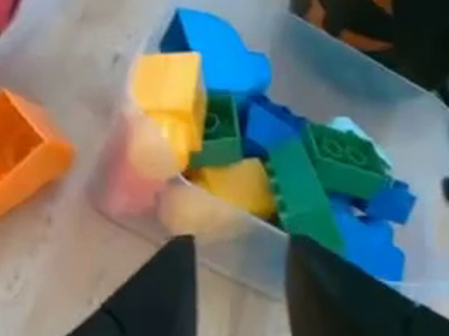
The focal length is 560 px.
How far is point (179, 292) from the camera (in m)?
0.08
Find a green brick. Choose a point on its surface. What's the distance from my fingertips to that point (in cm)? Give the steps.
Where the fingertips would meet: pixel (237, 253), depth ≈ 11.0 cm
Green brick: pixel (305, 211), depth ≈ 26.5 cm
Ahead = object depth − fingertip depth = 26.5 − 11.0 = 15.5 cm
Right of the fingertips ≈ 4.7 cm
Down from the fingertips ≈ 0.7 cm
Straight-line distance = √(ahead² + right² + down²) = √(15.5² + 4.7² + 0.7²) = 16.2 cm
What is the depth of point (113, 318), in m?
0.07
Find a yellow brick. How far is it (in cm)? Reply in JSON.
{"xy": [237, 182], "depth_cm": 28.8}
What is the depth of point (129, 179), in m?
0.26
